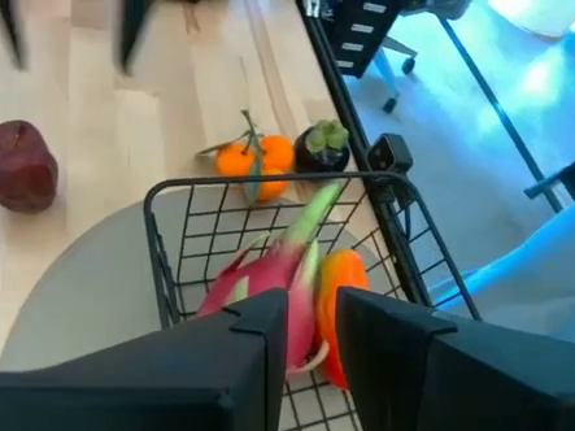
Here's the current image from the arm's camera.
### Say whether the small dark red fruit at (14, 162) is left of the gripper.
Yep

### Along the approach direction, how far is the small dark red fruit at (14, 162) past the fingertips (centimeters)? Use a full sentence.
The forward offset of the small dark red fruit at (14, 162) from the gripper's fingertips along the gripper's pointing direction is 22.0 centimeters.

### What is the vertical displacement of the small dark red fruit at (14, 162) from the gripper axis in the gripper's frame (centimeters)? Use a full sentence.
Looking through the wrist camera, the vertical separation between the gripper's forward line and the small dark red fruit at (14, 162) is 0.1 centimeters up.

